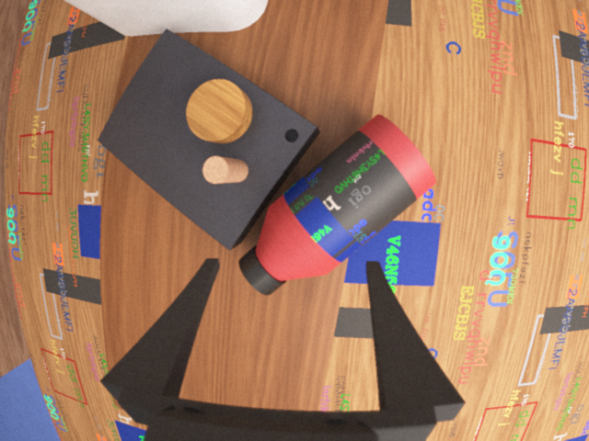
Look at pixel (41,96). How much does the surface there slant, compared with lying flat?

0 degrees

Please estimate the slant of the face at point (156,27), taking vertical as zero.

0 degrees

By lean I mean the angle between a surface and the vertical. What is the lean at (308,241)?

85 degrees

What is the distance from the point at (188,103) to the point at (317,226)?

4 inches

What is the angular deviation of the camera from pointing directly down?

11 degrees

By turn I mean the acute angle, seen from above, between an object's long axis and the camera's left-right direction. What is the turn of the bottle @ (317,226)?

41 degrees

